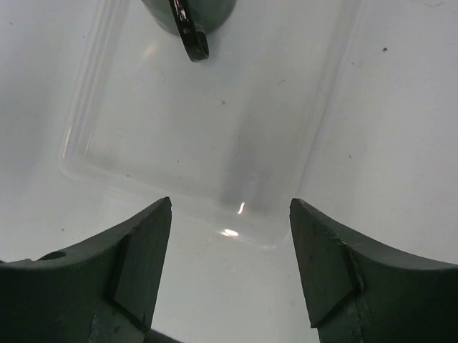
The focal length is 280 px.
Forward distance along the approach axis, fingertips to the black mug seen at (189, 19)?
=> 148 millimetres
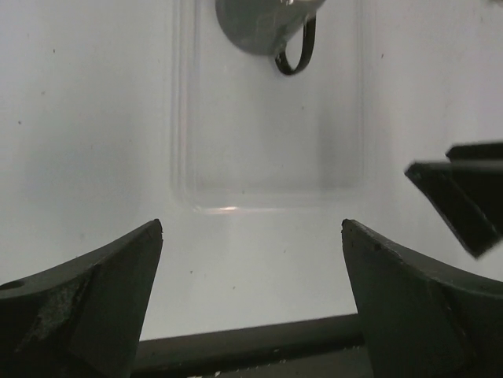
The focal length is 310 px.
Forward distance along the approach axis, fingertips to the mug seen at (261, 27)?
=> 220 millimetres
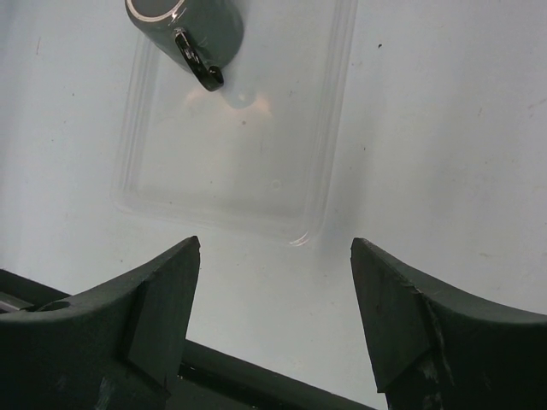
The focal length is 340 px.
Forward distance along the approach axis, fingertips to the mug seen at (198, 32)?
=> 241 millimetres
